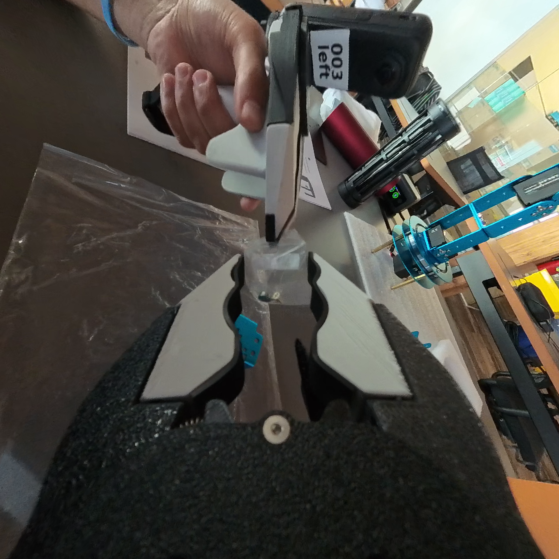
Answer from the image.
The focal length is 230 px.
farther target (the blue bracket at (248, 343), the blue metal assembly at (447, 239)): the blue metal assembly
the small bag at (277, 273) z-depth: 129 millimetres
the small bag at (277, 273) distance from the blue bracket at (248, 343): 70 millimetres
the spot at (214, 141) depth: 152 millimetres
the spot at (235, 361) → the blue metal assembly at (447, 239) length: 397 millimetres
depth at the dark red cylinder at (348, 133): 481 millimetres
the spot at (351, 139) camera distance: 486 millimetres
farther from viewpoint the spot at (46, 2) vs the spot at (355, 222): the spot at (355, 222)
